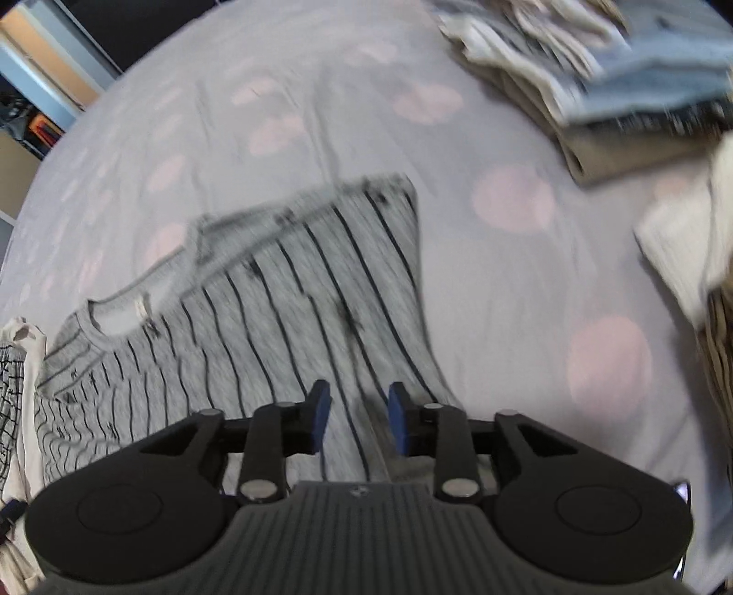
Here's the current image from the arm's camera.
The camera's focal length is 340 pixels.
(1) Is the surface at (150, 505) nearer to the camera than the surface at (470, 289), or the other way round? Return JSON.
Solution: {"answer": "surface at (150, 505)"}
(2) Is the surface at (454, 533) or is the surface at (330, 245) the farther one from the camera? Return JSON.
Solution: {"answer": "surface at (330, 245)"}
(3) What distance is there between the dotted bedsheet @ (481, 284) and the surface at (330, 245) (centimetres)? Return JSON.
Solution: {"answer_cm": 11.3}
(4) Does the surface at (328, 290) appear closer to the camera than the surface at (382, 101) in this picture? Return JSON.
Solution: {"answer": true}
